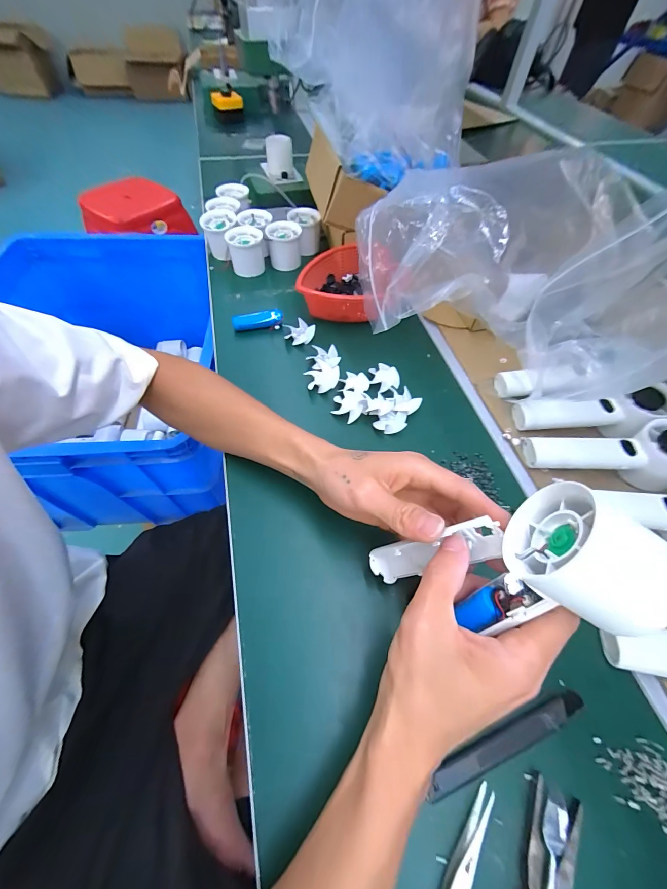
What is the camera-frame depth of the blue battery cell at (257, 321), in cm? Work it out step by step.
Edges: (231, 323), (282, 318)
Actual size parallel to the image plane ~ 7.2 cm
Size in pixels = sqrt((282 - 231)**2 + (323 - 318)**2) = 51 px
Focal length ~ 330 px
Depth = focal length * actual size / size in pixels = 330 * 7.2 / 51 = 46.6 cm
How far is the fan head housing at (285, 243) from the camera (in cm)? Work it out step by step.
Edges: (283, 220), (283, 272)
Actual size parallel to the image plane ~ 8.5 cm
Size in pixels = 272 - 220 = 52 px
Depth = focal length * actual size / size in pixels = 330 * 8.5 / 52 = 53.9 cm
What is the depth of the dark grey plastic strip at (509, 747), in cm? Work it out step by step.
Edges: (427, 793), (582, 700)
Actual size parallel to the image plane ~ 12.6 cm
Size in pixels = sqrt((582 - 427)**2 + (793 - 700)**2) = 181 px
Depth = focal length * actual size / size in pixels = 330 * 12.6 / 181 = 23.0 cm
